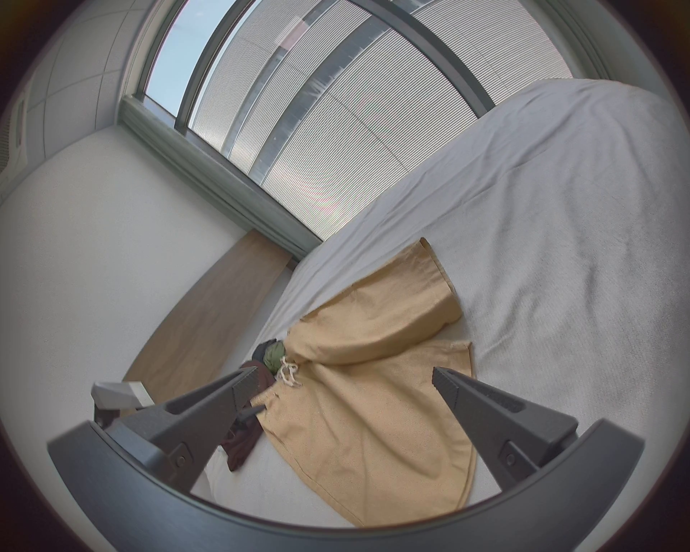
Query: From the viewpoint of this shot, is the point at (234, 160) under 19 inches away? Answer in JSON.
Result: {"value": false}
Query: Note to self: check how much farther the point at (358, 210) is from the camera than the point at (214, 388). [inches] No need to be exact. Answer in JSON.
Result: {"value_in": 46}
Query: Tell me the distance from the viewpoint to the point at (272, 230). [inches] No need to be exact. Answer in JSON.
Result: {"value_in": 52}
Query: Tell me by how much the point at (225, 315) is farther from the camera than the point at (460, 398). [inches] No need to be exact. Answer in JSON.
Result: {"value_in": 35}
Query: Find the distance between the point at (466, 208) and the camera. [inches] No need to be exact. Answer in JSON.
Result: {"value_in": 13}
Query: what's the real distance the point at (214, 388) to the point at (460, 398)
[inches] No need to be exact. Answer in JSON.
Result: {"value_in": 4}
